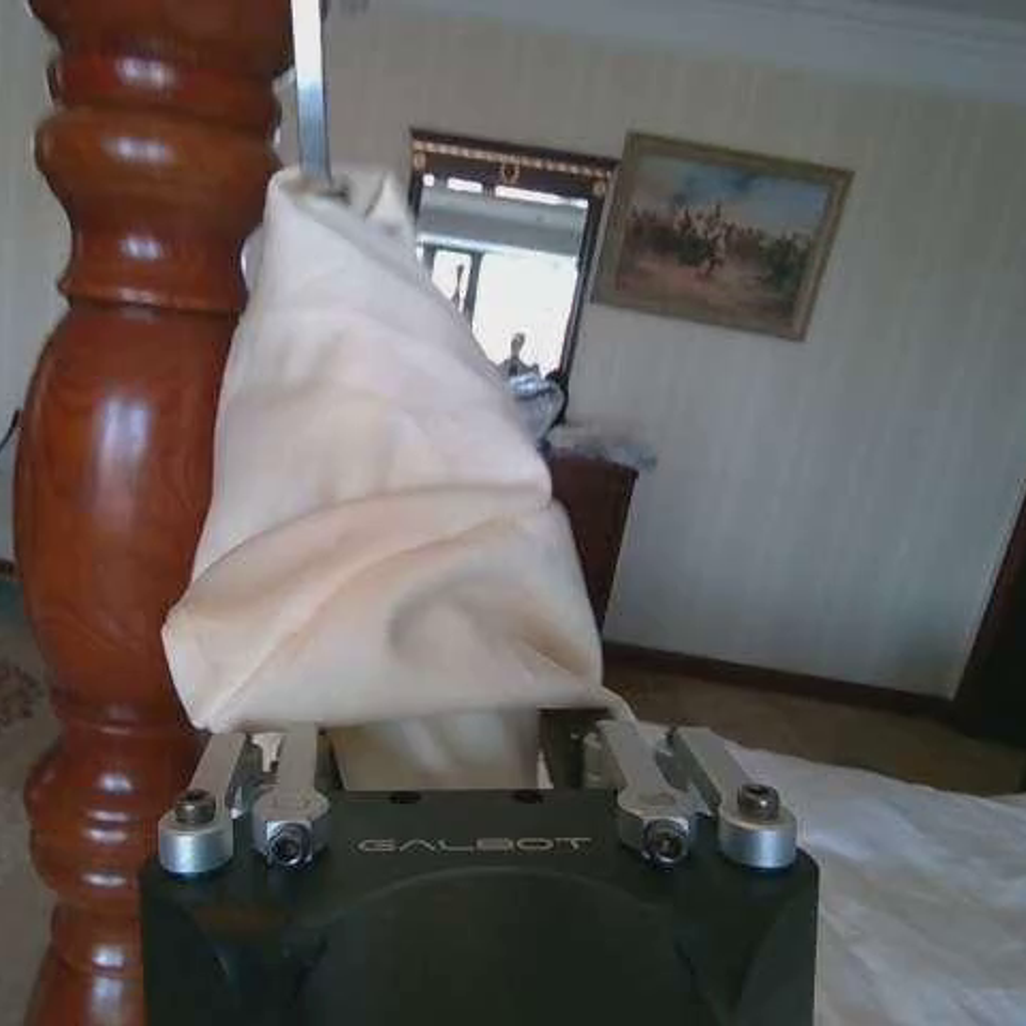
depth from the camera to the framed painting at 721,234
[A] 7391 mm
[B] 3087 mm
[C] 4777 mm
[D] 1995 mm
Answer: B
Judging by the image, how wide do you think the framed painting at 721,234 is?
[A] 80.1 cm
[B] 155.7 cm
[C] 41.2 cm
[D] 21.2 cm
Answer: A
